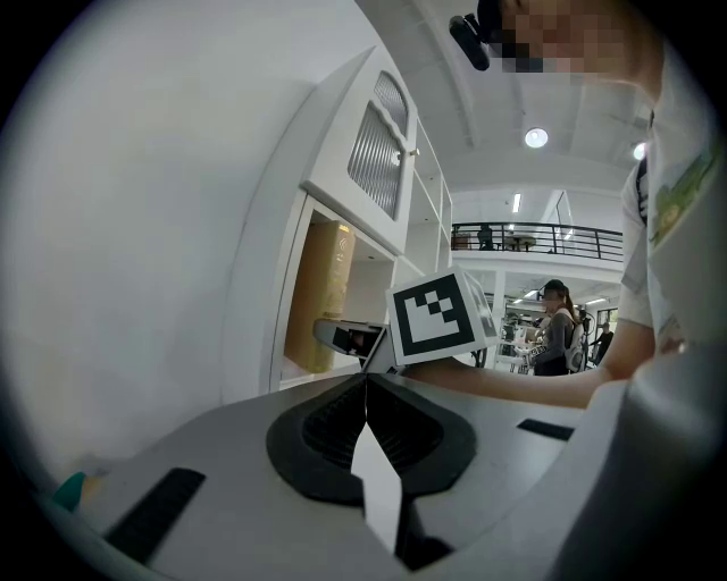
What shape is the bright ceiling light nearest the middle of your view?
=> It is round.
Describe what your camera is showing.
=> A fisheye view past dark gripper fingers shows a white cabinet with a yellowish item on a shelf, a block with a black-and-white marker, someone close by on the right and another person in the background of a bright room with a balcony.
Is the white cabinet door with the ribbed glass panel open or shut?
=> Shut
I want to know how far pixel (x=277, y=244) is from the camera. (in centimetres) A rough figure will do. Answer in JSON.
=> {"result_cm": 20}
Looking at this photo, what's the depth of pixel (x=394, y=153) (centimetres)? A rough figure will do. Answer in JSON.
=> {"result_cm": 37}
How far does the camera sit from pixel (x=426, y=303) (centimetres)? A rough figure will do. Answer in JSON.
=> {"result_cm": 12}
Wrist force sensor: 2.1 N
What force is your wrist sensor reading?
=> 2.1 N
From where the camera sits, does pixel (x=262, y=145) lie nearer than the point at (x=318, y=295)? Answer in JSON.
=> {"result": false}
